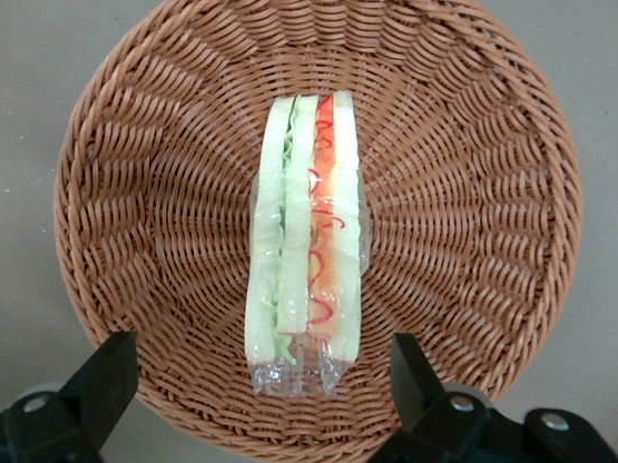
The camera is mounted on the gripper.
Measured left/right from the fingertips, the basket at (468, 156) sits 12 centimeters to the right.
For the arm to point straight at the basket at (468, 156), its up/down shift in the gripper's own frame is 6 centimeters up.
Along where the gripper points, the separation between its tips and the basket at (468, 156) is 12 centimeters.
